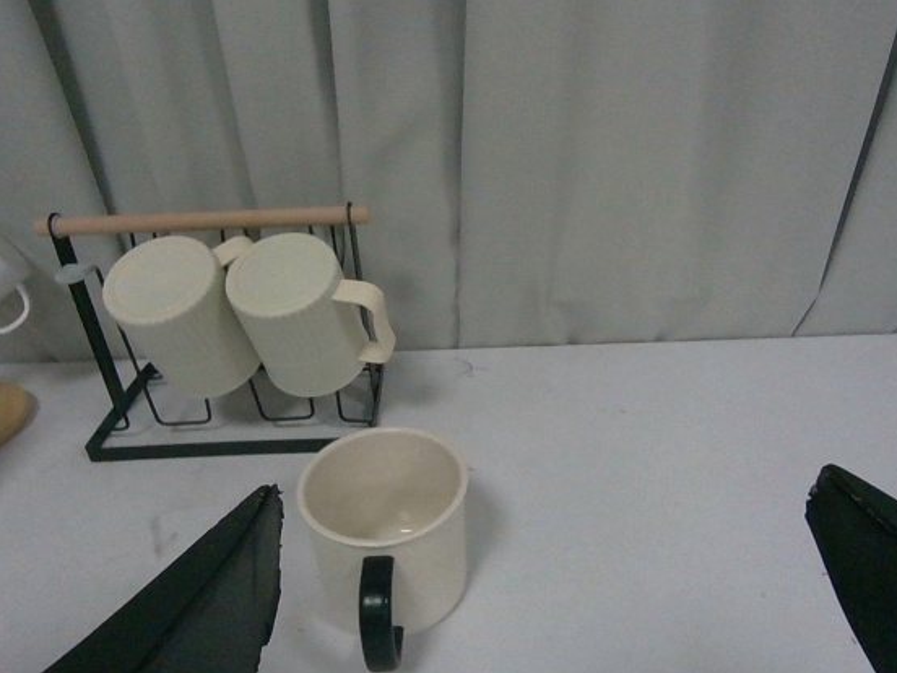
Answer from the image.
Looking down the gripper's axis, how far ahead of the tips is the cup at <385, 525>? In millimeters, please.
Roughly 229 millimeters.
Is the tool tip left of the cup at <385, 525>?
No.
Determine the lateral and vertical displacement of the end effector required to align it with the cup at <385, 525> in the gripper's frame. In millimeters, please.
Left 62 millimeters / down 243 millimeters.
